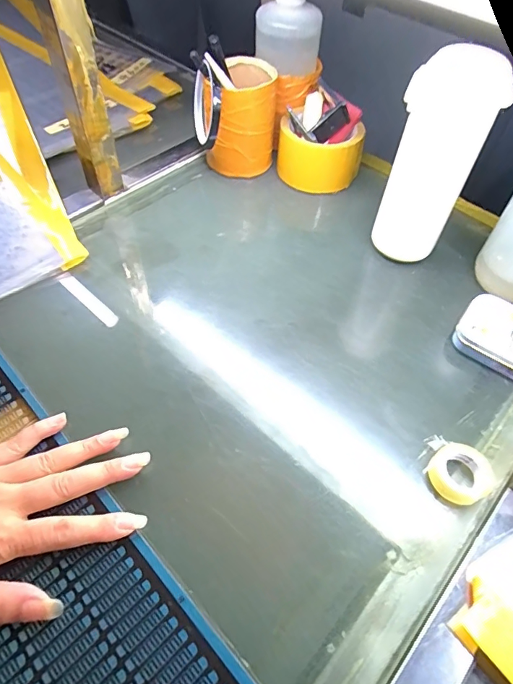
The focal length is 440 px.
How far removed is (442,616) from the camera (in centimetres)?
27.4

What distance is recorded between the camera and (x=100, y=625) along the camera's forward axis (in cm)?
26.4

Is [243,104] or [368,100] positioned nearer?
[243,104]

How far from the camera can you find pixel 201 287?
1.383 ft

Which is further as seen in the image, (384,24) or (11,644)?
(384,24)

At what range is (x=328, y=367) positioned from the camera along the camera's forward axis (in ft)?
1.24

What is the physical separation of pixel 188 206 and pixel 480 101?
29.4 centimetres

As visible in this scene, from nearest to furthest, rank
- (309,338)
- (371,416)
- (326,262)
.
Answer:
1. (371,416)
2. (309,338)
3. (326,262)

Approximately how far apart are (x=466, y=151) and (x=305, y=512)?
320mm

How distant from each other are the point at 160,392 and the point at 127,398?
0.085ft

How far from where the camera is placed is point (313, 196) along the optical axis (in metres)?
0.52

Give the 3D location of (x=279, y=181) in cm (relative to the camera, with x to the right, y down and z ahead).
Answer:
(2.7, -19.1, 52.7)

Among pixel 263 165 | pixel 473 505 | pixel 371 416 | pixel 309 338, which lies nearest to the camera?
pixel 473 505

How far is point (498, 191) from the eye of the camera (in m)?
0.39

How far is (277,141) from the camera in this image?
0.52m

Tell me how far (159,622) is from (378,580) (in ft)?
0.46

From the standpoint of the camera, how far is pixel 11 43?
0.57 m

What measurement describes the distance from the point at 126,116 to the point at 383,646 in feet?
1.94

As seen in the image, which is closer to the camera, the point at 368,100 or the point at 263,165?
the point at 263,165

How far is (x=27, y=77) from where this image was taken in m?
0.56

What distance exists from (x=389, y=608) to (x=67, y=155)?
0.55 meters

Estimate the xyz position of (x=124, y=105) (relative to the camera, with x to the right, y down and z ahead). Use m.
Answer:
(-0.162, -0.289, 0.545)

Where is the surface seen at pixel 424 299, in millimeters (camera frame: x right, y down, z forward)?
(163, -41, 430)
